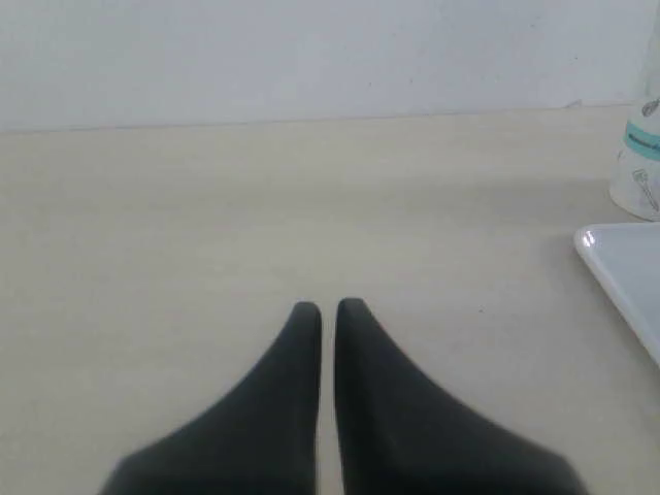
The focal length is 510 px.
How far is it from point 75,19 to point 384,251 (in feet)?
1.474

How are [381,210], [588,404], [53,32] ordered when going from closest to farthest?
1. [588,404]
2. [381,210]
3. [53,32]

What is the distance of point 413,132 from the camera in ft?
2.071

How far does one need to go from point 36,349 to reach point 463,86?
1.778ft

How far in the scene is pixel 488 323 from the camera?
36.1cm

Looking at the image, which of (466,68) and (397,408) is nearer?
(397,408)

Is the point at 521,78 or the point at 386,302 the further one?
the point at 521,78

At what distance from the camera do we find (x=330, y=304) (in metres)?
0.381

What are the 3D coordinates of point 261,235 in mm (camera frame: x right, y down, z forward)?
(-60, 10, 458)

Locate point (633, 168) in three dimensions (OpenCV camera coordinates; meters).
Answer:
(0.267, -0.049, 0.449)

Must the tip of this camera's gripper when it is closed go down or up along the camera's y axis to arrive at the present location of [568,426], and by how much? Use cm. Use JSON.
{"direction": "down", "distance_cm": 8.3}

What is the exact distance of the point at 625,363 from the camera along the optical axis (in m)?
0.328

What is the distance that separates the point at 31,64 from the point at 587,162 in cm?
65.0

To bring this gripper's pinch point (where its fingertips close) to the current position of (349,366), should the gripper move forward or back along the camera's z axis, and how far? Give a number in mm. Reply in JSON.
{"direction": "back", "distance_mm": 29}

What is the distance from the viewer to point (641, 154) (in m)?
0.438

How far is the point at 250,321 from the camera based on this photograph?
37.0cm

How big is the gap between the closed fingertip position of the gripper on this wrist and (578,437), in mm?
233

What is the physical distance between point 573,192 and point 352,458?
19.08 inches

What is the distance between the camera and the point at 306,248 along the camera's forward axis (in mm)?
440

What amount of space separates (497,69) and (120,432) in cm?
56.8

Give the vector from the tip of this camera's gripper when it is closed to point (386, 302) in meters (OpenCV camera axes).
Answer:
(0.042, 0.027, 0.262)

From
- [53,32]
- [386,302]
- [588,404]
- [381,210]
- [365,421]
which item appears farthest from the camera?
[53,32]

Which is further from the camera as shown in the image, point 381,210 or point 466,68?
point 466,68

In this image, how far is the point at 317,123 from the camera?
0.665 m

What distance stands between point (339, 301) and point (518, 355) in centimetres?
12.8

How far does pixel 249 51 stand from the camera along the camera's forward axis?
612 millimetres

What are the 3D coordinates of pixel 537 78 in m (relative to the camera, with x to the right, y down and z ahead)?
(0.264, -0.184, 0.645)
